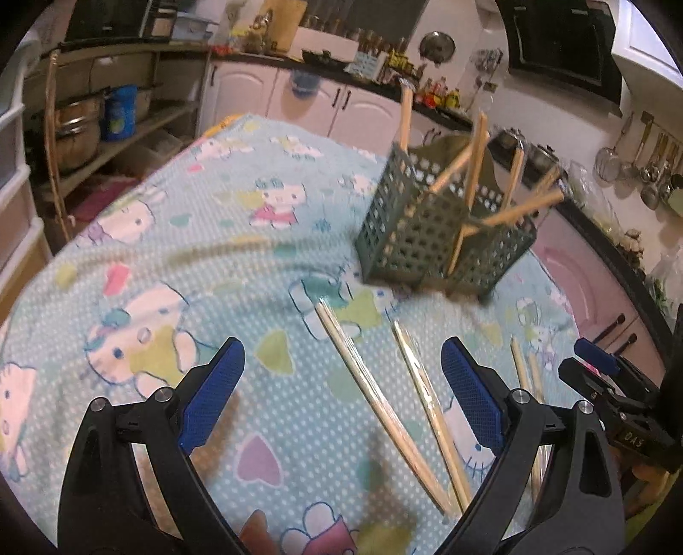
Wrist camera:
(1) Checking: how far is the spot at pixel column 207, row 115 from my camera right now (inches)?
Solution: 48.8 inches or so.
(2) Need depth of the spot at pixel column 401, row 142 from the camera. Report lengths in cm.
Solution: 22.2 centimetres.
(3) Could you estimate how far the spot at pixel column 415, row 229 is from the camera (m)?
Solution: Maybe 0.221 metres.
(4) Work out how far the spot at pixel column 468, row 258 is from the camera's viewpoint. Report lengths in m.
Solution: Depth: 0.251 metres.
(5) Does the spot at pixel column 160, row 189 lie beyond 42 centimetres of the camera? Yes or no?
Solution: No.
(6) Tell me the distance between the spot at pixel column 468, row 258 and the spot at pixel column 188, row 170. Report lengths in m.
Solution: roughly 0.361 metres
